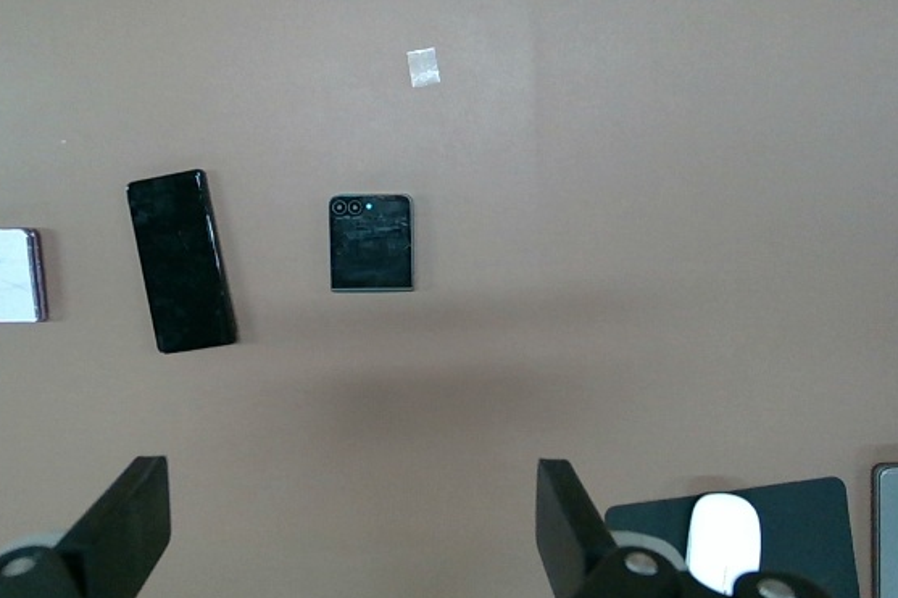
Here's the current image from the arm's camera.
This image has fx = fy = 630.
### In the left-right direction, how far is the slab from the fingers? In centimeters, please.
17.8 centimeters left.

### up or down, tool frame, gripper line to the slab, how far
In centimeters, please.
0.8 centimeters up.

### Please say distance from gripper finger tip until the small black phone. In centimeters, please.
38.3 centimeters.

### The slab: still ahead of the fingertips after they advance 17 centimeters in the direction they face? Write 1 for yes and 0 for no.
1

